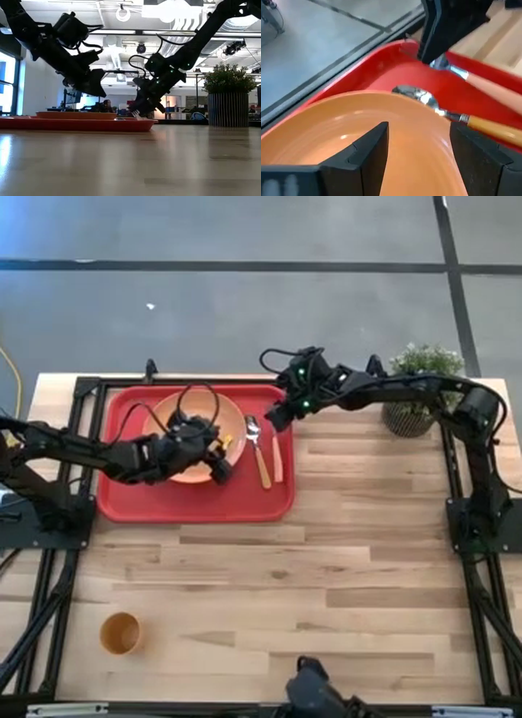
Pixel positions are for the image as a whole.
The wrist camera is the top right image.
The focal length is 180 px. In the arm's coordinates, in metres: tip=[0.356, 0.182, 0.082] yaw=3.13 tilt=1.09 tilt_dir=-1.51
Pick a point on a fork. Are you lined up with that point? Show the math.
Fork: pixel (513, 103)
Spot straight below the gripper: (428, 176)
Error right in the image ≈ 0.107 m
Error up in the image ≈ 0.076 m
Image right, in the arm's axes = (cos(yaw), sin(yaw)) = (cos(3.13), sin(3.13)) = (-1.000, 0.012)
Image up, in the arm's axes = (-sin(yaw), cos(yaw)) = (-0.012, -1.000)
Move = error right × image right + error up × image up = 0.107 × (-1.000, 0.012) + 0.076 × (-0.012, -1.000) = (-0.108, -0.075) m
Goal = tip + move = (0.356, 0.182) + (-0.108, -0.075) = (0.248, 0.107) m
Length of the move = √((-0.108)² + (-0.075)²) = 0.131 m
Lined up (within 0.02 m)? 0.131 ≥ 0.02, so no
